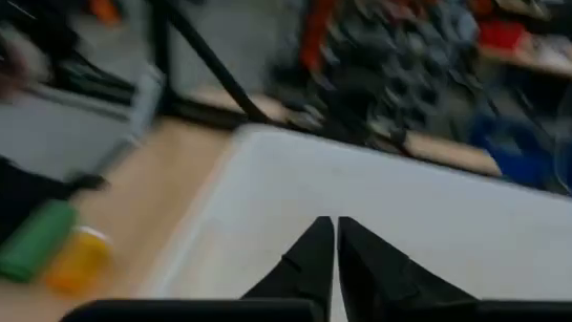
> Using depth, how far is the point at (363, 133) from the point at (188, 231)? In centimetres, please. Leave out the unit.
29.9
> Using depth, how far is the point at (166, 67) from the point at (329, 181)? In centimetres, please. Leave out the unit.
45.0
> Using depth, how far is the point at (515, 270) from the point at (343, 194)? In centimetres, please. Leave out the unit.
20.9
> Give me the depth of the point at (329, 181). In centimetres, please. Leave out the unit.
35.2
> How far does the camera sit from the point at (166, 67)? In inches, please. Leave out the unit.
25.7
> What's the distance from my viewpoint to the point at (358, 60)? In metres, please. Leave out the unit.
0.492
